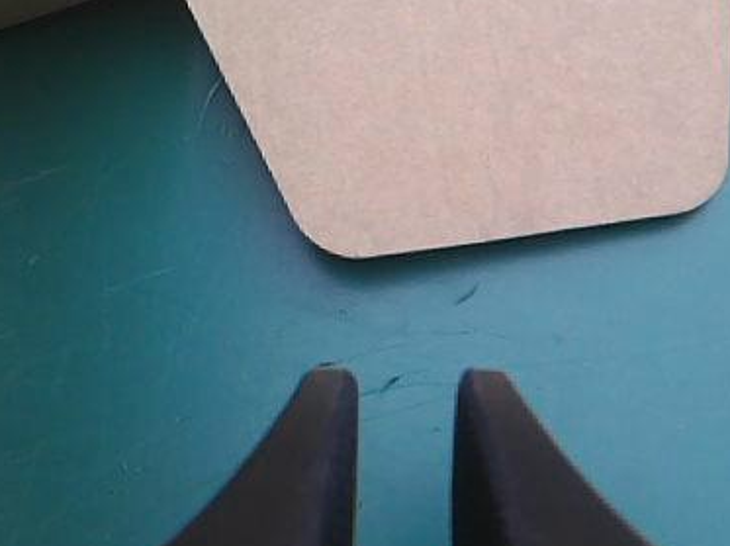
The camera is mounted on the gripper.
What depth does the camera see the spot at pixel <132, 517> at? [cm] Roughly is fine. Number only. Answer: 26
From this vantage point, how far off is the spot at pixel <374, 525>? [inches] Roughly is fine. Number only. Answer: 10
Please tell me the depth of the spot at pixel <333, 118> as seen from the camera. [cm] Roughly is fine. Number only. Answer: 28
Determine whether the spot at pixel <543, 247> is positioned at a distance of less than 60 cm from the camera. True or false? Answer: True
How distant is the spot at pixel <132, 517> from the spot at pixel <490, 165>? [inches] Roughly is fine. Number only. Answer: 5
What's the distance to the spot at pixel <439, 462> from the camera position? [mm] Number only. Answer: 260
